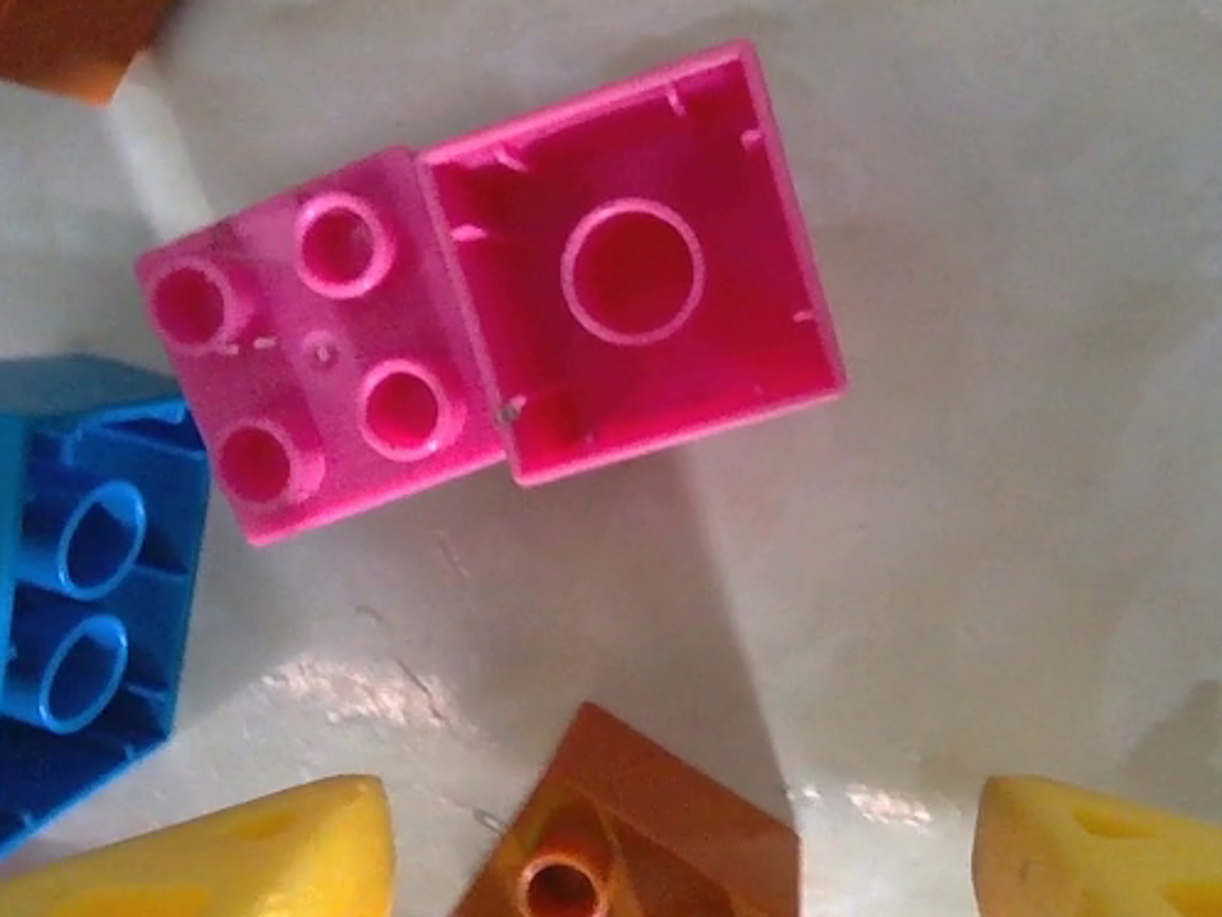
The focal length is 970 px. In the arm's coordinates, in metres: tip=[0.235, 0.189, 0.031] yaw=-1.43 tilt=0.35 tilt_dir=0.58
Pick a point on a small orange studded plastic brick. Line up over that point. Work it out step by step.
Small orange studded plastic brick: pixel (633, 910)
Going straight down, the gripper lands at: (713, 727)
Offset right in the image ≈ -0.006 m
Offset up in the image ≈ -0.012 m
Image right, in the arm's axes = (cos(yaw), sin(yaw)) = (cos(-1.43), sin(-1.43)) = (0.140, -0.990)
Image up, in the arm's axes = (-sin(yaw), cos(yaw)) = (0.990, 0.140)
Move = offset right * image right + offset up * image up = -0.006 * (0.140, -0.990) + (-0.012) * (0.990, 0.140) = (-0.013, 0.004) m
Goal = tip + move = (0.235, 0.189) + (-0.013, 0.004) = (0.222, 0.193) m
Length of the move = sqrt((-0.013)^2 + 0.004^2) = 0.014 m
Already lined up (within 0.02 m)? 0.014 < 0.02, so yes
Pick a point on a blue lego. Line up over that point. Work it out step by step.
Blue lego: pixel (47, 475)
Going straight down, the gripper lands at: (713, 727)
Offset right in the image ≈ -0.066 m
Offset up in the image ≈ 0.033 m
Image right, in the arm's axes = (cos(yaw), sin(yaw)) = (cos(-1.43), sin(-1.43)) = (0.140, -0.990)
Image up, in the arm's axes = (-sin(yaw), cos(yaw)) = (0.990, 0.140)
Move = offset right * image right + offset up * image up = -0.066 * (0.140, -0.990) + 0.033 * (0.990, 0.140) = (0.023, 0.070) m
Goal = tip + move = (0.235, 0.189) + (0.023, 0.070) = (0.258, 0.259) m
Length of the move = sqrt(0.023^2 + 0.070^2) = 0.074 m
Already lined up (within 0.02 m)? 0.074 >= 0.02, so no
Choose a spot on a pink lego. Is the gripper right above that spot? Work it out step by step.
Pink lego: pixel (303, 315)
Going straight down, the gripper lands at: (713, 727)
Offset right in the image ≈ -0.038 m
Offset up in the image ≈ 0.049 m
Image right, in the arm's axes = (cos(yaw), sin(yaw)) = (cos(-1.43), sin(-1.43)) = (0.140, -0.990)
Image up, in the arm's axes = (-sin(yaw), cos(yaw)) = (0.990, 0.140)
Move = offset right * image right + offset up * image up = -0.038 * (0.140, -0.990) + 0.049 * (0.990, 0.140) = (0.043, 0.044) m
Goal = tip + move = (0.235, 0.189) + (0.043, 0.044) = (0.278, 0.233) m
Length of the move = sqrt(0.043^2 + 0.044^2) = 0.062 m
Lined up (within 0.02 m)? 0.062 >= 0.02, so no
